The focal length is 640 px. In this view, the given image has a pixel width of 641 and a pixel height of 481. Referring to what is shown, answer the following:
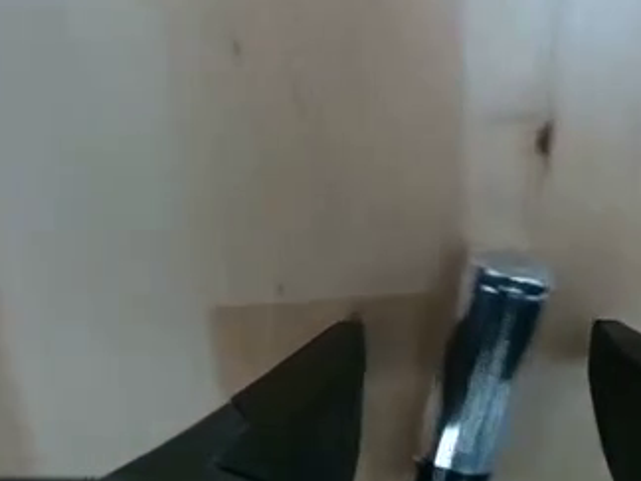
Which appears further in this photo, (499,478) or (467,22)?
(499,478)

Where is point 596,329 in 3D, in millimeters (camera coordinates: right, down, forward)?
(43, 14, 95)

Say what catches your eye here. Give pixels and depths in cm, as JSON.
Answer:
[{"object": "silvery battery", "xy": [475, 400], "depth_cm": 9.7}]

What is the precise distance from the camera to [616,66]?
9.0 centimetres

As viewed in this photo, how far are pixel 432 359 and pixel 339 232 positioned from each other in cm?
2.7

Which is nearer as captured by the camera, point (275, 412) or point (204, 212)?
point (275, 412)

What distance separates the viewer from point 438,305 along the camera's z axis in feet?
0.340

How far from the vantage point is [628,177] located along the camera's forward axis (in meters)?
0.094

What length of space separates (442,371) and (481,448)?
14 mm

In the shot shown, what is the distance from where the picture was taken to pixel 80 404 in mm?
114

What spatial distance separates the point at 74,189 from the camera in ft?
0.333

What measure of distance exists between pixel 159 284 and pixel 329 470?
42 mm

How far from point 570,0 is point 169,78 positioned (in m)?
0.059

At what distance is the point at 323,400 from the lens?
0.078m

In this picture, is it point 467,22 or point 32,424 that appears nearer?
point 467,22

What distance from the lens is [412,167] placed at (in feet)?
0.317

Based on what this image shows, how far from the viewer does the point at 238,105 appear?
0.314 feet

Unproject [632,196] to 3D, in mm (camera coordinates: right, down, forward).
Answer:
(49, -7, 95)
